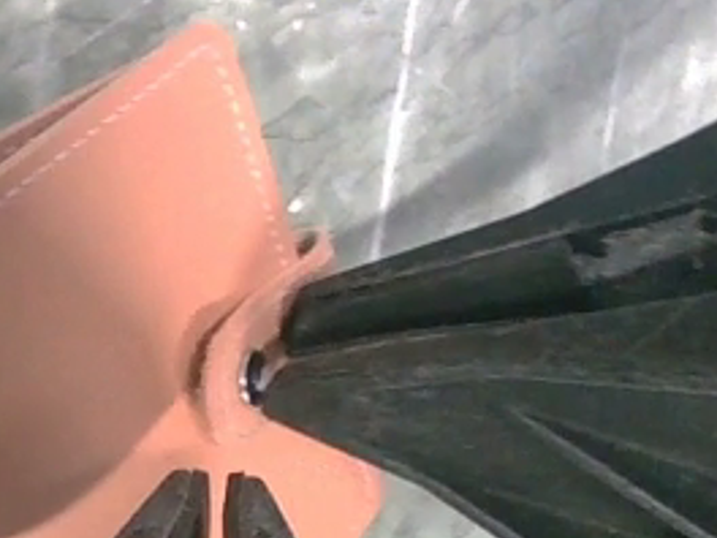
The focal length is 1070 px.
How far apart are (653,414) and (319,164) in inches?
3.16

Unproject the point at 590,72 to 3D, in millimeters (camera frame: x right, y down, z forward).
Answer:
(52, -44, 254)

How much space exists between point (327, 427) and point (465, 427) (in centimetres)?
2.1

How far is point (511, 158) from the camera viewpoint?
24.1cm

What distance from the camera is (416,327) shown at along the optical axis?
0.548ft

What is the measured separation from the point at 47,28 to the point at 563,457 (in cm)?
9.7

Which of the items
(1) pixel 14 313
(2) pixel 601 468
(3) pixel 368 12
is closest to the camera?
(1) pixel 14 313

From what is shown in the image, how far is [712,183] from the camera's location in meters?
0.149

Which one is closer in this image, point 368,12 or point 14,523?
point 14,523

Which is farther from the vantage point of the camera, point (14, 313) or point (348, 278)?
point (348, 278)

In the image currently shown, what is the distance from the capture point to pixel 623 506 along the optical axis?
0.162 metres

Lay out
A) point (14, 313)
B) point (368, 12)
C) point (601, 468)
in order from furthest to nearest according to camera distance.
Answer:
point (368, 12) > point (601, 468) > point (14, 313)

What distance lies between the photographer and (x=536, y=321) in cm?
14.6

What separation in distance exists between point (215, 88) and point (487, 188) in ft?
0.336

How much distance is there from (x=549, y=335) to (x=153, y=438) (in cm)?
5.8

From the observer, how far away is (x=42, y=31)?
0.152 metres

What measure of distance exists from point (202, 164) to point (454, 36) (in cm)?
8.7

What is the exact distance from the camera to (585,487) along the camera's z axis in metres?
0.161

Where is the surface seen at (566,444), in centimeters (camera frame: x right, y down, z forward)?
(2.9, 2.5, 15.1)

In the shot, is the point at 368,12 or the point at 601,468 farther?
the point at 368,12

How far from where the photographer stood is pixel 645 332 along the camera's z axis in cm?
13.7

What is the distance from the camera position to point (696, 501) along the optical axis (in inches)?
5.93

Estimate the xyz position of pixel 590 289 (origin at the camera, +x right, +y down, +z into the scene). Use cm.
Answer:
(3.4, 0.3, 16.0)
